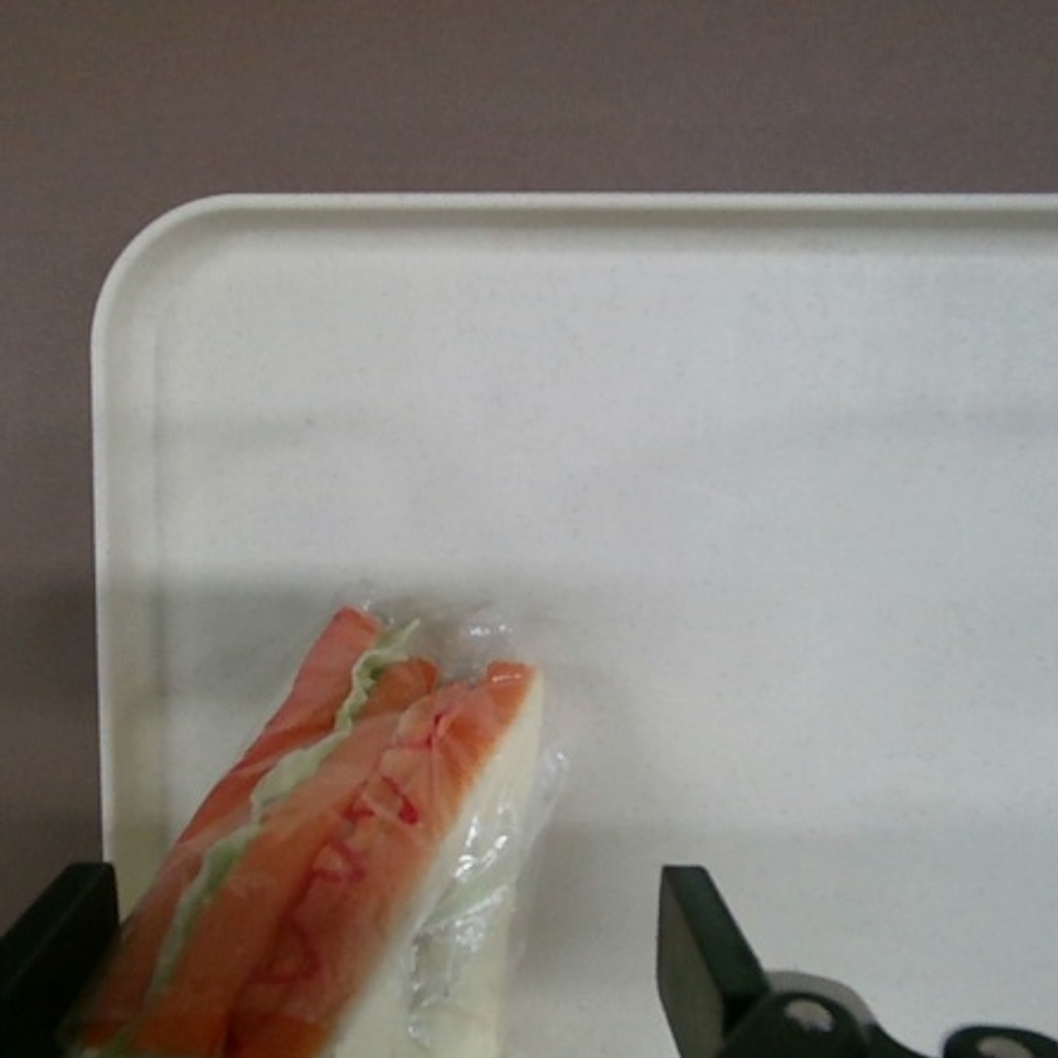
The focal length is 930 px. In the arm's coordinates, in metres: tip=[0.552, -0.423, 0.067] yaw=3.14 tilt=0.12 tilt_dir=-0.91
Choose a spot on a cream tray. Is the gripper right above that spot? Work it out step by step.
Cream tray: pixel (770, 478)
Spot straight below the gripper: (396, 882)
Offset right in the image ≈ 0.080 m
Offset up in the image ≈ 0.073 m
Image right, in the arm's axes = (cos(yaw), sin(yaw)) = (cos(3.14), sin(3.14)) = (-1.000, 0.002)
Image up, in the arm's axes = (-sin(yaw), cos(yaw)) = (-0.002, -1.000)
Move = offset right × image right + offset up × image up = 0.080 × (-1.000, 0.002) + 0.073 × (-0.002, -1.000) = (-0.080, -0.073) m
Goal = tip + move = (0.552, -0.423) + (-0.080, -0.073) = (0.472, -0.496) m
Distance to move = √((-0.080)² + (-0.073)²) = 0.108 m
Lined up (within 0.02 m)? 0.108 ≥ 0.02, so no
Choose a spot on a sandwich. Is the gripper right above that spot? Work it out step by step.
Sandwich: pixel (328, 896)
Spot straight below the gripper: (396, 882)
Offset right in the image ≈ -0.007 m
Offset up in the image ≈ 0.008 m
Image right, in the arm's axes = (cos(yaw), sin(yaw)) = (cos(3.14), sin(3.14)) = (-1.000, 0.002)
Image up, in the arm's axes = (-sin(yaw), cos(yaw)) = (-0.002, -1.000)
Move = offset right × image right + offset up × image up = -0.007 × (-1.000, 0.002) + 0.008 × (-0.002, -1.000) = (0.007, -0.008) m
Goal = tip + move = (0.552, -0.423) + (0.007, -0.008) = (0.559, -0.431) m
Distance to move = √(0.007² + (-0.008)²) = 0.011 m
Lined up (within 0.02 m)? 0.011 < 0.02, so yes
